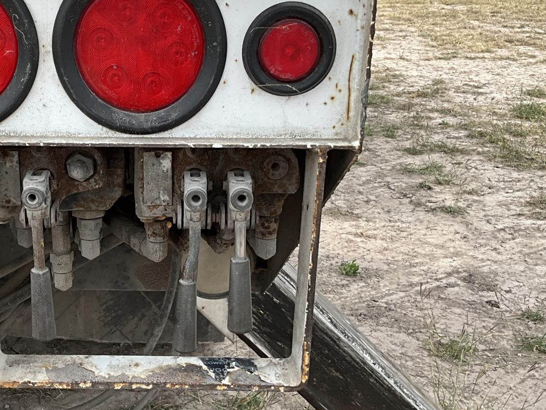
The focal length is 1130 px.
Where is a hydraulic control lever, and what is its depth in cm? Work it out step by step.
Pixel: (192, 260)
Endpoints: (184, 352), (196, 169)
Size in pixels = sqrt((196 - 184)^2 + (352 - 169)^2) = 183 px
Physical size ≈ 15.2 cm
Depth = focal length * physical size / size in pixels = 1130 * 15.2 / 183 = 93.9 cm
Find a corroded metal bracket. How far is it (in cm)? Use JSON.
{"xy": [155, 365], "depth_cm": 93.2}
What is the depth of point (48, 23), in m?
0.835
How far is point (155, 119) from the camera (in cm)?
85.7
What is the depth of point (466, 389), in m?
1.640
